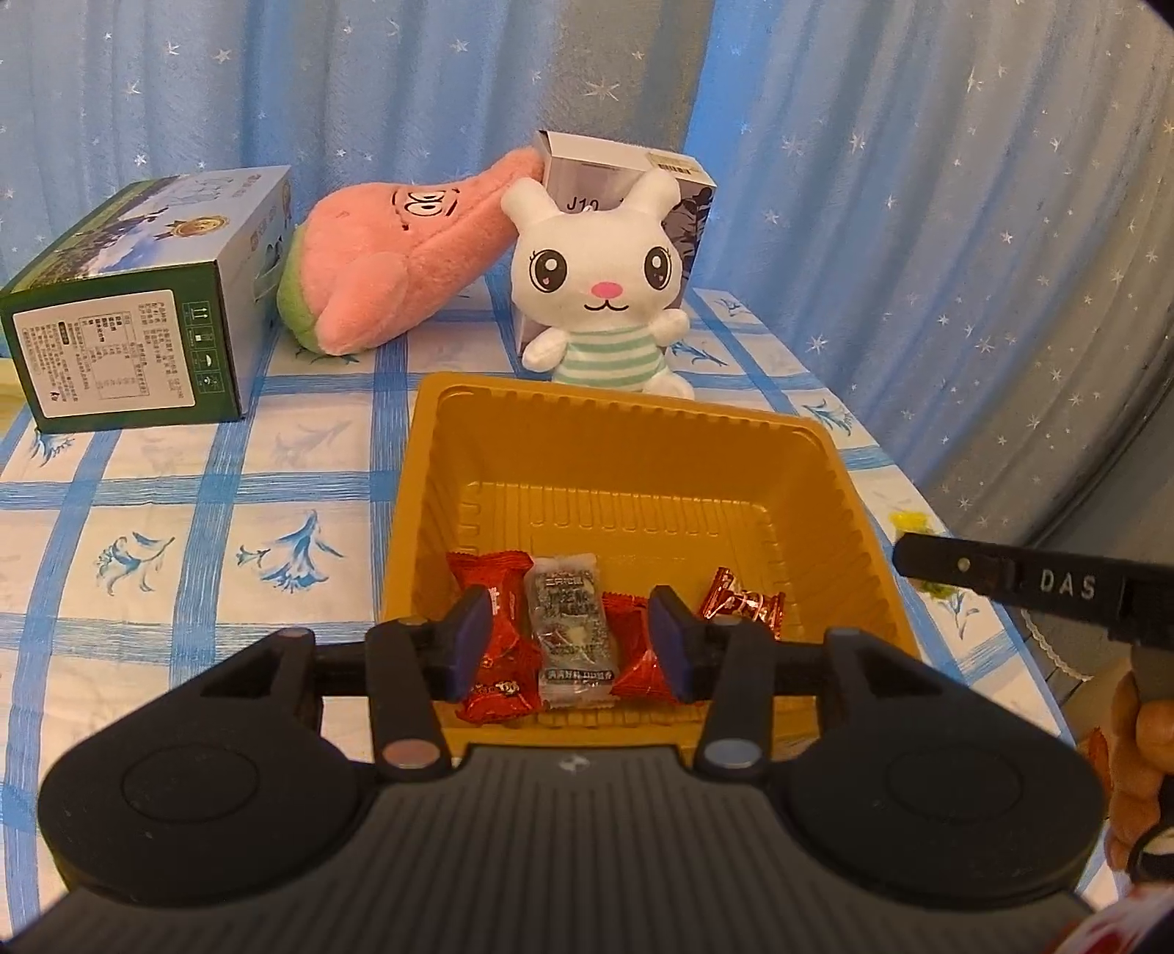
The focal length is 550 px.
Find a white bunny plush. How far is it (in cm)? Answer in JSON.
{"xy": [593, 276], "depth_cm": 34.4}
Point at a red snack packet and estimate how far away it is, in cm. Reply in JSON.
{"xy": [642, 680], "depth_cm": 24.4}
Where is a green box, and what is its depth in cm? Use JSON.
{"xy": [144, 316], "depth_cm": 26.7}
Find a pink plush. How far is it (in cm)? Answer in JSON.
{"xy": [381, 256], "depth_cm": 36.3}
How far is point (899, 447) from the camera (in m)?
0.90
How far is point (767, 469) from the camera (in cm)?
36.6
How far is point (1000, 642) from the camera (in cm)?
33.0
